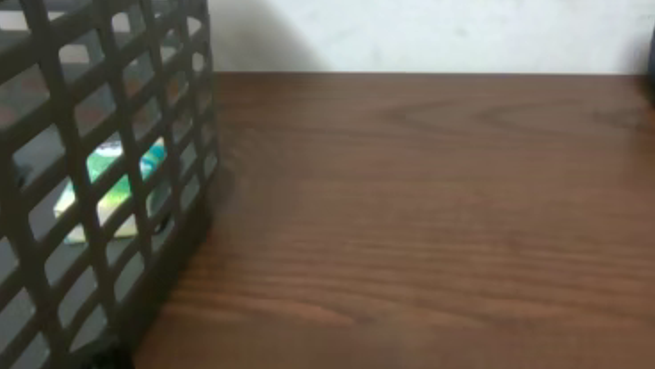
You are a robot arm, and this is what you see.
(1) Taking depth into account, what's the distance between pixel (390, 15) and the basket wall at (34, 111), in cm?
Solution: 43.0 centimetres
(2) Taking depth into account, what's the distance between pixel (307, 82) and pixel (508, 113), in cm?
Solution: 21.0 centimetres
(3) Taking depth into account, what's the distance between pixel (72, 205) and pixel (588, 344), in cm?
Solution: 25.5 centimetres
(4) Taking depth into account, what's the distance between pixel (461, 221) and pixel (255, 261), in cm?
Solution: 13.9 centimetres
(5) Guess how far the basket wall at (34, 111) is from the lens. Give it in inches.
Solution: 8.3 inches
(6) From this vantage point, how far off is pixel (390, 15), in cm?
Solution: 58.1 centimetres
